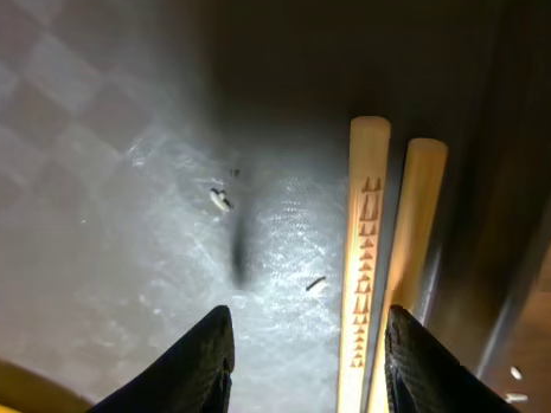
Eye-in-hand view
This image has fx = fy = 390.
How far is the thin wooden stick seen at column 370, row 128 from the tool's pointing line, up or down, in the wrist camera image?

Up 2.0 inches.

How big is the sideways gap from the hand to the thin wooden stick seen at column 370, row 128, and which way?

Right 0.5 inches.

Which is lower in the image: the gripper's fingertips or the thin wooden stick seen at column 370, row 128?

The gripper's fingertips.

